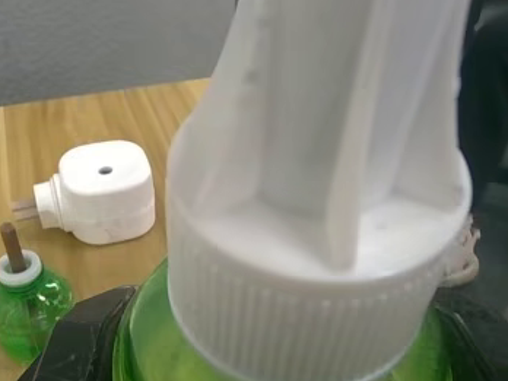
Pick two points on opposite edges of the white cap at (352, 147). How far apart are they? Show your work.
Actual span ~ 2.9 cm
Edge pixels: (175, 139), (459, 153)
Span in pixels = sqrt((459 - 175)**2 + (153 - 139)**2) = 284 px
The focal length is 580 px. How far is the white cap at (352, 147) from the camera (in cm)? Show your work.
Depth = focal length * actual span / span in pixels = 580 * 2.9 / 284 = 5.9 cm
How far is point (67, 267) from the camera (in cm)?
34.4
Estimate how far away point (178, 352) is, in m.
0.063
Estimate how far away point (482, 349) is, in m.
0.068
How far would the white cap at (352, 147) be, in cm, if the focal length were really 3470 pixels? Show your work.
Depth = focal length * actual span / span in pixels = 3470 * 2.9 / 284 = 35.4 cm
